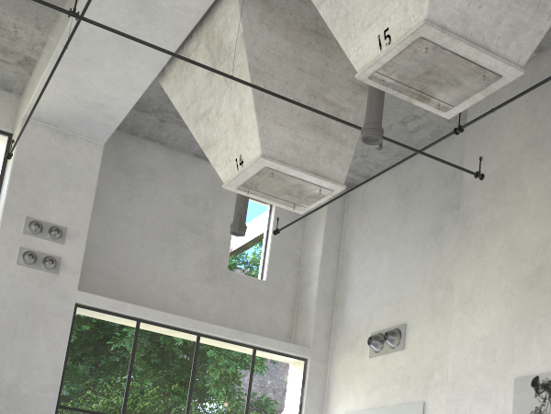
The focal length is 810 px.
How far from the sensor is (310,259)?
54.0 ft

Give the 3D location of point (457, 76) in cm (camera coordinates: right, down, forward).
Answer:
(174, -121, 800)

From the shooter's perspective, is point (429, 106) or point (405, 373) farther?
point (405, 373)

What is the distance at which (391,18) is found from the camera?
781 cm

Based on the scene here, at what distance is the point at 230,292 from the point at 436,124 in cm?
501

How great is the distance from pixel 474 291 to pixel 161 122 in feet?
22.2

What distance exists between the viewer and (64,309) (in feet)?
43.9

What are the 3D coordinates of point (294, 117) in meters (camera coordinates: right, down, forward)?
(0.23, -1.07, 10.20)

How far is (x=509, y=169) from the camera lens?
1172 cm

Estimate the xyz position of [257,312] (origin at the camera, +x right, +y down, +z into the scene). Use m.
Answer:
(-0.36, 2.07, 15.94)

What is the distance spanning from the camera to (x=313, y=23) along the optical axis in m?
10.8

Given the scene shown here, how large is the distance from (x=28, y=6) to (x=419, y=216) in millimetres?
7024

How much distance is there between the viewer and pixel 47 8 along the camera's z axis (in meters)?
12.6

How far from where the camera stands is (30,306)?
517 inches

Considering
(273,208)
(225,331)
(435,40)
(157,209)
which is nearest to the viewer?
(435,40)

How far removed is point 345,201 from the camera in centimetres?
1677

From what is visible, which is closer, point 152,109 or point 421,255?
point 421,255

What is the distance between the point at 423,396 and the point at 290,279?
476 cm

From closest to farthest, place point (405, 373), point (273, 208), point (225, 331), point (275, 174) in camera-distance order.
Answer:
point (275, 174), point (405, 373), point (225, 331), point (273, 208)

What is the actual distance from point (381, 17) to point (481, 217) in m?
4.85

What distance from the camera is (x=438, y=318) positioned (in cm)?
1281

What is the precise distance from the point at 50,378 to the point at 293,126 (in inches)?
238

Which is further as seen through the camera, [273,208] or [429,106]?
[273,208]
